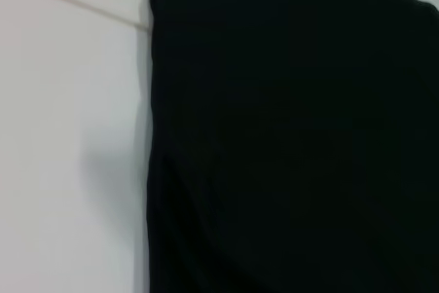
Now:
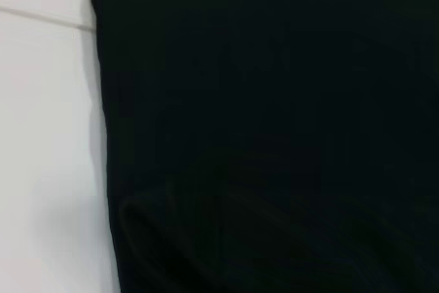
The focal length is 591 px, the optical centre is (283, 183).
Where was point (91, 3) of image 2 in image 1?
[149, 4]
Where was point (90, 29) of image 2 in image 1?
[146, 29]
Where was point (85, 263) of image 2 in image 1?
[121, 246]
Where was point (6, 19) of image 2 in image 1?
[71, 8]
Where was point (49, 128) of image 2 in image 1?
[100, 114]
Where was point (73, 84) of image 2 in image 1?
[126, 77]
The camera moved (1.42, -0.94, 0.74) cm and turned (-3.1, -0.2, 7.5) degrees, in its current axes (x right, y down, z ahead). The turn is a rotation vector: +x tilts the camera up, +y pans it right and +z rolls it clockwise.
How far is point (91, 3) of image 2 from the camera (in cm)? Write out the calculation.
Same point in image 1: (149, 4)
Lens distortion: small
With the camera's turn undone = (149, 4) rotated by (3.1, 0.2, -7.5) degrees = (124, -12)
Parallax in x = 124 - 91 = 33 px
Pixels from centre = 124 - 283 = -159 px
Depth = (focal length * move right - pixels from centre * move ahead) / parallax = (591 * 1.42 - (-159) * 0.74) / 33 = (839.22 - (-117.66)) / 33 = 956.88 / 33 = 29.0 cm
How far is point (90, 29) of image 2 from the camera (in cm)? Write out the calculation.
Same point in image 1: (146, 29)
Lens distortion: small
With the camera's turn undone = (146, 29) rotated by (3.1, 0.2, -7.5) degrees = (125, 14)
Parallax in x = 125 - 90 = 35 px
Pixels from centre = 125 - 283 = -158 px
Depth = (focal length * move right - pixels from centre * move ahead) / parallax = (591 * 1.42 - (-158) * 0.74) / 35 = (839.22 - (-116.92)) / 35 = 956.14 / 35 = 27.3 cm
